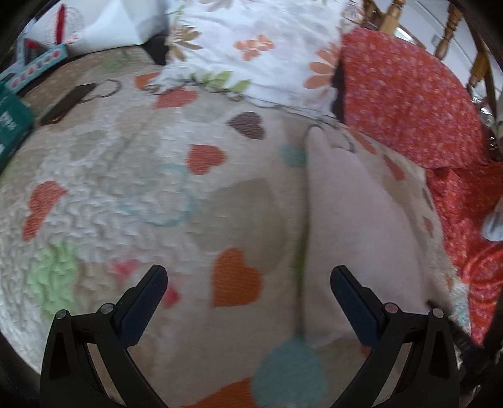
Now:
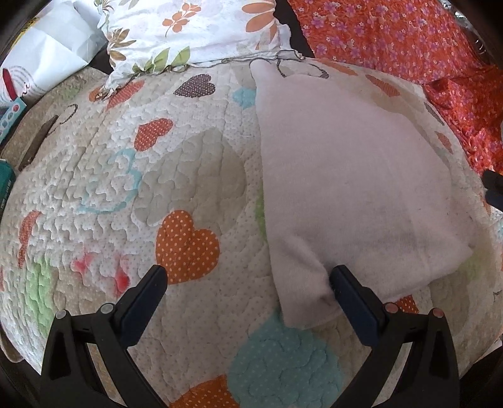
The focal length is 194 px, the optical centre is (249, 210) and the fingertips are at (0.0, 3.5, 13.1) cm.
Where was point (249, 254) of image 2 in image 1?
[283, 292]
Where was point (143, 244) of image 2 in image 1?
[197, 268]
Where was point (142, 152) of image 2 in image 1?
[195, 175]
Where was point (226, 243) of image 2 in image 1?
[267, 282]
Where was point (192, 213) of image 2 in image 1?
[244, 252]
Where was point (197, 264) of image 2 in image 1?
[243, 293]
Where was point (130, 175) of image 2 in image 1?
[182, 194]
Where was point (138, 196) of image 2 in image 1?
[191, 220]
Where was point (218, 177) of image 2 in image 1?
[266, 226]
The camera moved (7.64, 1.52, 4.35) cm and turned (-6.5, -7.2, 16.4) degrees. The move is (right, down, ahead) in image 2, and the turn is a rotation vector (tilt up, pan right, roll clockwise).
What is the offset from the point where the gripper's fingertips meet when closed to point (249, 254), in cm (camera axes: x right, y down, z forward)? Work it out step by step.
In image 1: (283, 292)
Lens distortion: too large to triangulate
Estimated depth ≈ 13.9 cm
Right of the camera = (x - centre x) × depth / focal length = (249 - 249) × 13.9 / 194 = 0.0 cm
Down from the camera = (y - centre y) × depth / focal length = (254 - 210) × 13.9 / 194 = 3.2 cm
Offset = (right, down, depth) - fingertips = (0.0, 3.2, 13.9) - (0.0, 3.5, 13.1) = (0.0, -0.3, 0.8) cm
Between the fingers? maybe
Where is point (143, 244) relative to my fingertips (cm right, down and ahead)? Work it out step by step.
In image 1: (197, 268)
Lens distortion: too large to triangulate
Estimated depth ≈ 14.4 cm
Right of the camera ≈ -8.9 cm
Down from the camera ≈ 2.9 cm
Offset = (right, down, depth) - fingertips = (-8.9, 2.9, 14.4) - (0.0, 3.5, 13.1) = (-8.9, -0.6, 1.3) cm
Between the fingers? no
